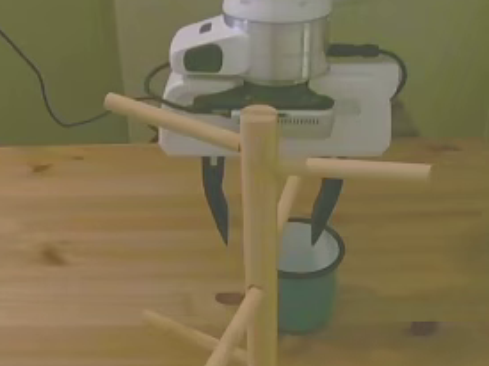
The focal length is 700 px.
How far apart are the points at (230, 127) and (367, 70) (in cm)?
12.2
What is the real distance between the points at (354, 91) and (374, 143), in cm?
5.1
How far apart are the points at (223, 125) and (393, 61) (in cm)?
15.0
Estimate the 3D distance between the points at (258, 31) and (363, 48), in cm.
9.8
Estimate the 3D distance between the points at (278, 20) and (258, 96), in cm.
7.3
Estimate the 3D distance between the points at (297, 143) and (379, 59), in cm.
9.6
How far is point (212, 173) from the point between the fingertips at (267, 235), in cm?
8.9
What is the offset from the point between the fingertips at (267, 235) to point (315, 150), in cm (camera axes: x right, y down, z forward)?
3.5, -7.7, -6.5
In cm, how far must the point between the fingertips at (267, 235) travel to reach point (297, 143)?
10.9
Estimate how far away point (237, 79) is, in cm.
57.2
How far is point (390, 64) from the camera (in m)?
0.577
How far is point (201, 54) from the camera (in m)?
0.551
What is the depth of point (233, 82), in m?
0.568
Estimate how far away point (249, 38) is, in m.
0.536
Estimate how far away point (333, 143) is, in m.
0.598
